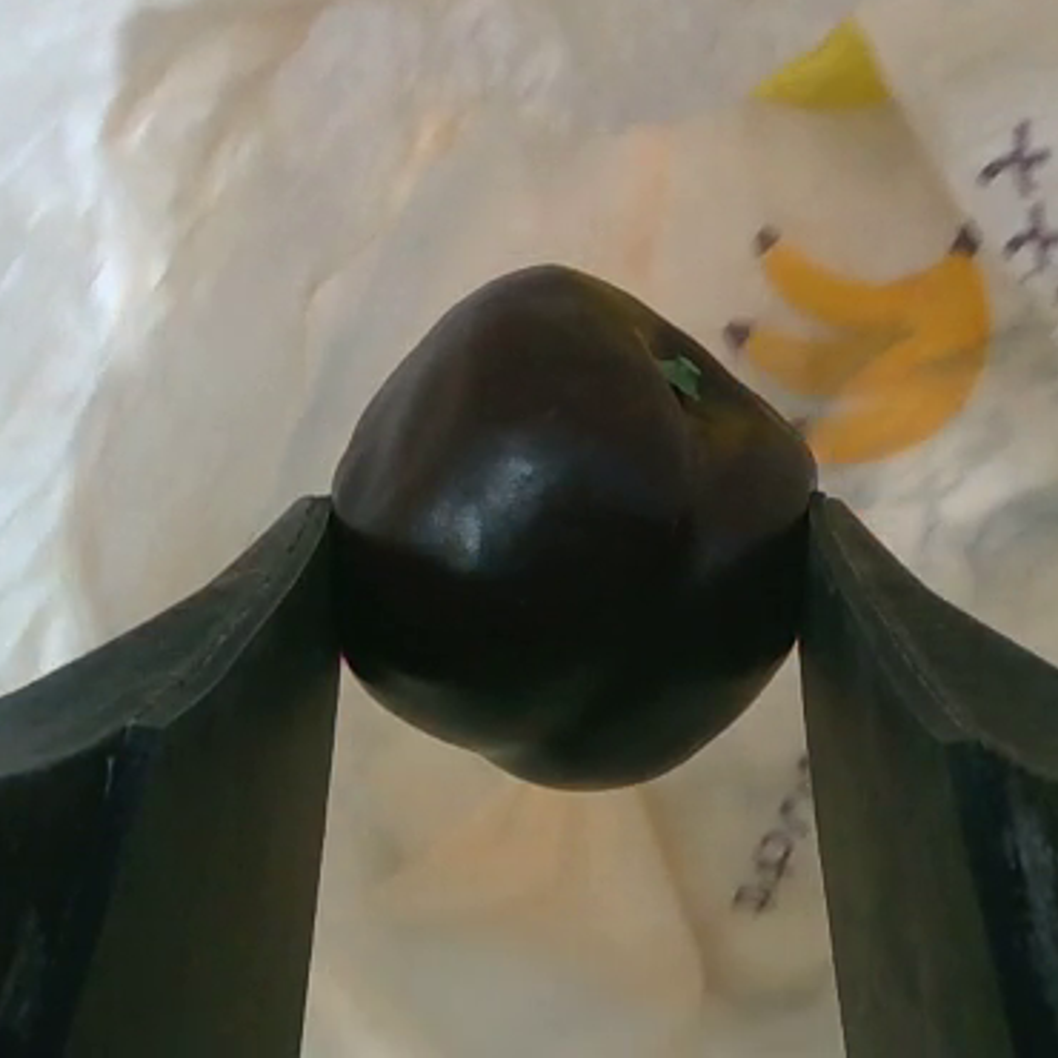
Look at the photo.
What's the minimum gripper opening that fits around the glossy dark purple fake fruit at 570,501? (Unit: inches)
2.3 in.
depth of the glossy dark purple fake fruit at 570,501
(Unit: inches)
4.7 in.
